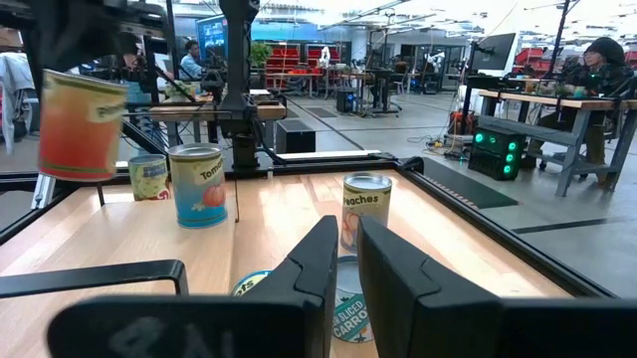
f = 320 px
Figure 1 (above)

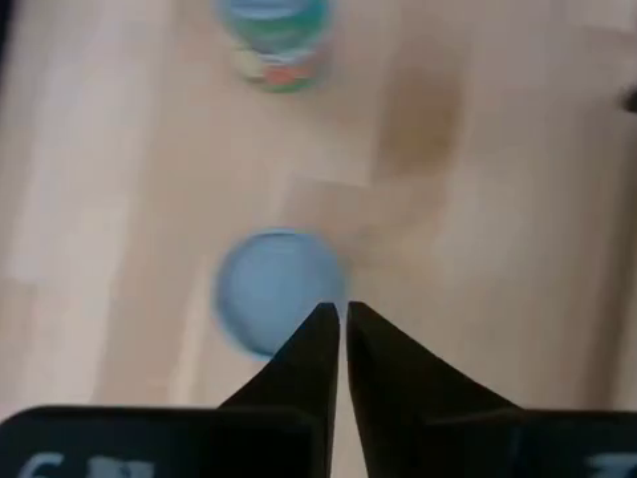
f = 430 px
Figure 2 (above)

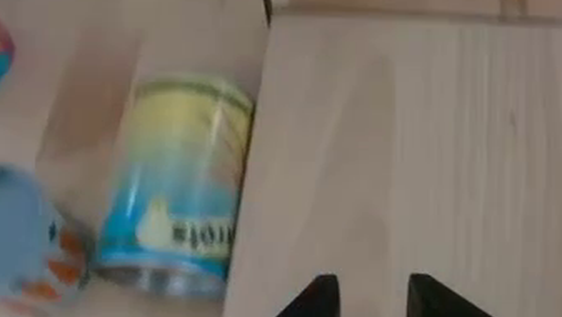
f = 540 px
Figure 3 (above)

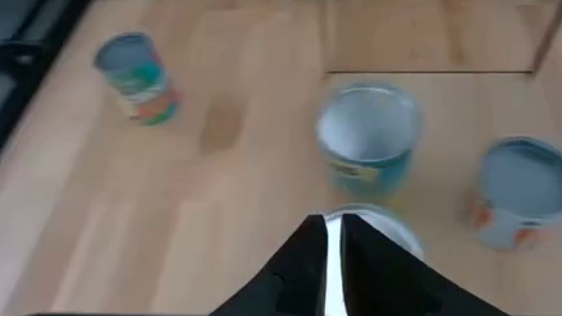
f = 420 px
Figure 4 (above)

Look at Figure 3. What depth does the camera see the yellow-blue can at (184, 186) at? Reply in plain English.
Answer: About 0.8 feet from the camera.
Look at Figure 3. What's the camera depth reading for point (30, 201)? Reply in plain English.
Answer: Somewhere near 0.9 feet.
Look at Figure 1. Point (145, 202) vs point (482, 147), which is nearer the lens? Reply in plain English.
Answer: Should be point (145, 202).
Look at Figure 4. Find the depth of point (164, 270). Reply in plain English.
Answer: It's 1.3 feet away.
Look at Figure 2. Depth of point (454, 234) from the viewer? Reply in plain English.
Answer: 0.9 feet.
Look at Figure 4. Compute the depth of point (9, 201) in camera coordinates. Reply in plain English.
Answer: Close to 1.5 feet.
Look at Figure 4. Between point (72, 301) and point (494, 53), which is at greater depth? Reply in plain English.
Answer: It would be point (494, 53).
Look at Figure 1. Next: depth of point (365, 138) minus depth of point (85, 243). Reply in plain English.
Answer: I'd say 11.0 feet.
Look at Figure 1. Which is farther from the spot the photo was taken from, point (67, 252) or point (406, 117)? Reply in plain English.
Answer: Point (406, 117).
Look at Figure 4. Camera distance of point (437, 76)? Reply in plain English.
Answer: Estimated at 1.4 feet.
